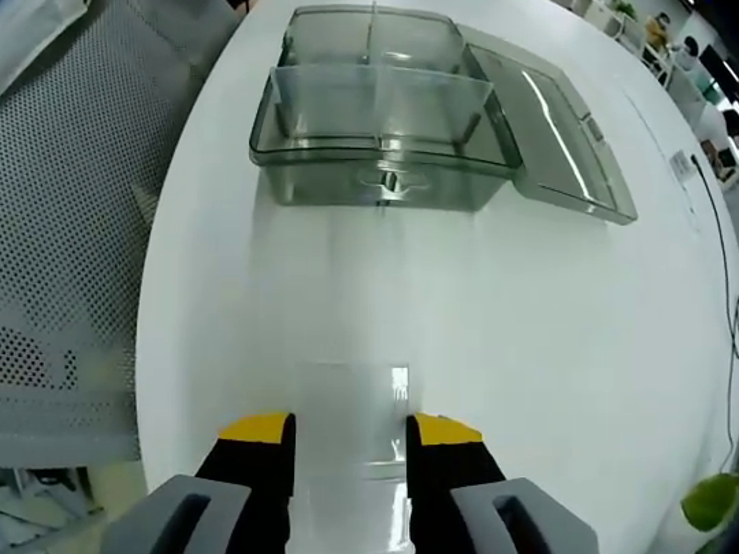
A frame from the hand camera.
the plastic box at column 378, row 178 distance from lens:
4.7 in.
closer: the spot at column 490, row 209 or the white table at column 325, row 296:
The white table at column 325, row 296.
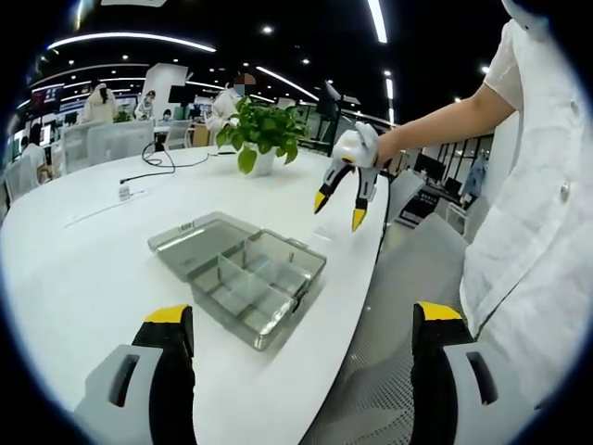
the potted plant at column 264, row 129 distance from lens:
24.8 in.
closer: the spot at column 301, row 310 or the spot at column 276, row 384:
The spot at column 276, row 384.
